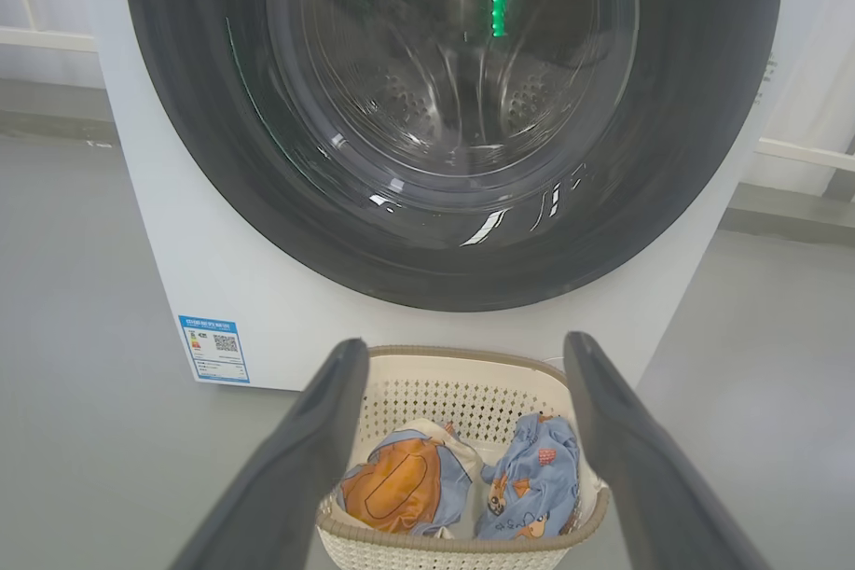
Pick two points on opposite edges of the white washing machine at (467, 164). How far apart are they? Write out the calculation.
True span ≈ 60.4 cm
Edges: (128, 164), (744, 164)
Span in the image = 744 - 128 = 616 px
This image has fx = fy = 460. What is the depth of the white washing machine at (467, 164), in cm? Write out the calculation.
Distance from the camera = focal length * true span / span in the image = 460 * 60.4 / 616 = 45.1 cm
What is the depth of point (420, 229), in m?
0.45
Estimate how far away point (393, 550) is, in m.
0.39
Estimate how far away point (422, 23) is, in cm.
40.0
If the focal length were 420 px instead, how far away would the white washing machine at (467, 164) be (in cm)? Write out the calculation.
Distance from the camera = focal length * true span / span in the image = 420 * 60.4 / 616 = 41.2 cm
